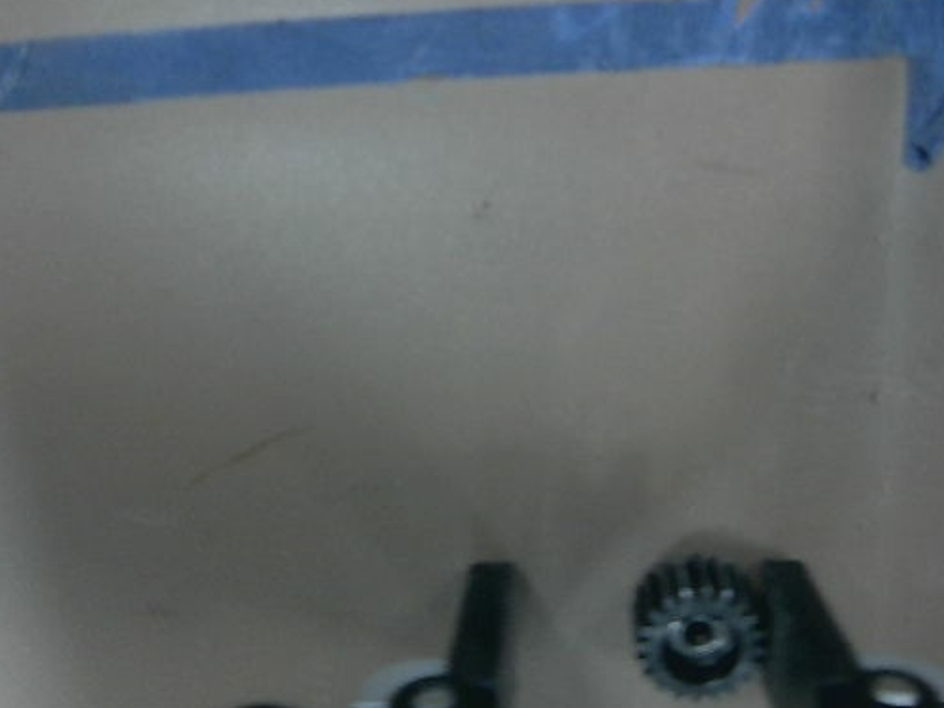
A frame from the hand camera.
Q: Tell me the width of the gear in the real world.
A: 2.0 cm
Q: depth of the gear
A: 14.5 cm
